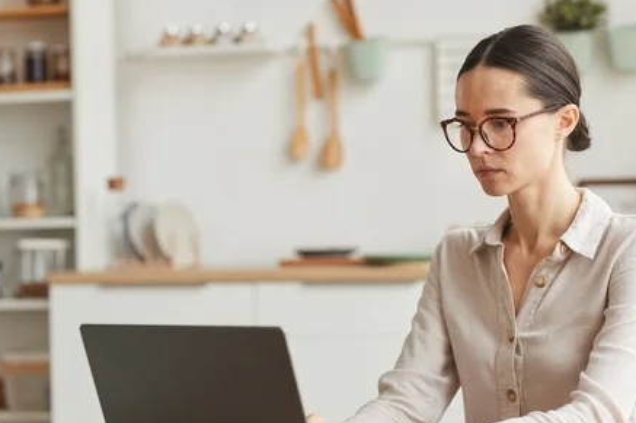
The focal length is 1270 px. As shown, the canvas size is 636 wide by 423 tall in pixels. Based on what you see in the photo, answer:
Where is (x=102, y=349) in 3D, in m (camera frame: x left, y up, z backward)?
(0.28, -0.18, -1.65)

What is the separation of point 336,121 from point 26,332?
1.41 m

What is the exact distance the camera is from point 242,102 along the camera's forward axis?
4.64m

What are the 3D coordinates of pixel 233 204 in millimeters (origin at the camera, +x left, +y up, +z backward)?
(308, 27, -4631)

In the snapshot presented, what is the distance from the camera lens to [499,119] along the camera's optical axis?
6.54 feet

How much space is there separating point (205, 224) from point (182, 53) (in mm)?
628

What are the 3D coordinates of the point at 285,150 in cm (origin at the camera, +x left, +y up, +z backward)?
(12, 22, -461)

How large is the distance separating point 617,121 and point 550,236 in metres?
2.42

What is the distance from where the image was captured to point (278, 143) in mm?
4611

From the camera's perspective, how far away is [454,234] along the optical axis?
89.5 inches

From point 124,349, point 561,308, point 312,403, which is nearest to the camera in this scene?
point 124,349

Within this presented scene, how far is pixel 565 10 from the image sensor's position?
435cm

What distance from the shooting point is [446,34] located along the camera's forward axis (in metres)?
4.53

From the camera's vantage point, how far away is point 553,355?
2.06m

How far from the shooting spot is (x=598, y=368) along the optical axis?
1875 mm

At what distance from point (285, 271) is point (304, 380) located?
13.8 inches

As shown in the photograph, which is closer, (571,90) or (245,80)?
(571,90)

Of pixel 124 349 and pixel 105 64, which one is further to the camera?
pixel 105 64

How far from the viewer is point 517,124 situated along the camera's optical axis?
201cm

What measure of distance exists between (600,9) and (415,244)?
1032mm

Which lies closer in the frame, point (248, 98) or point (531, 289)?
point (531, 289)

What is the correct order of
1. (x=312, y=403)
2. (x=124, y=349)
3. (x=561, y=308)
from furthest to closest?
(x=312, y=403)
(x=561, y=308)
(x=124, y=349)

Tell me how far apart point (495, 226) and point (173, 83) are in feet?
8.75
